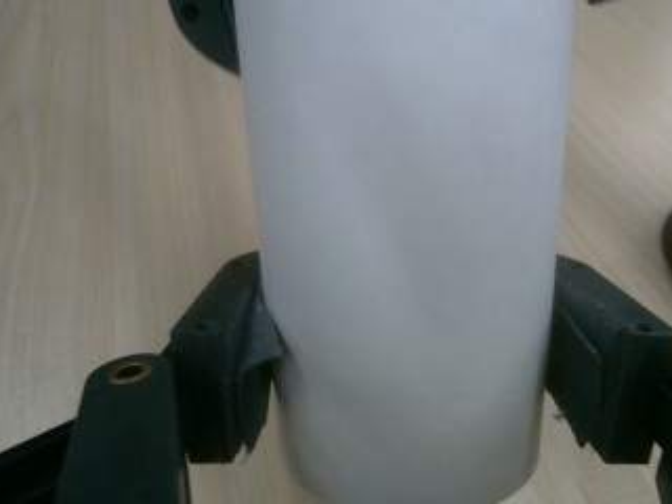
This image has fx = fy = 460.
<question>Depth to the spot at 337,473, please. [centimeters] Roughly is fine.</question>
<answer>Maybe 8 cm.</answer>
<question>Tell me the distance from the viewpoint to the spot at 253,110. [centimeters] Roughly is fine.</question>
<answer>Close to 7 cm.</answer>
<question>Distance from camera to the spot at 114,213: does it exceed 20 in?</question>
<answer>No</answer>
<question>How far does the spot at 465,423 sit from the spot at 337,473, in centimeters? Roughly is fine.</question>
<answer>About 2 cm.</answer>
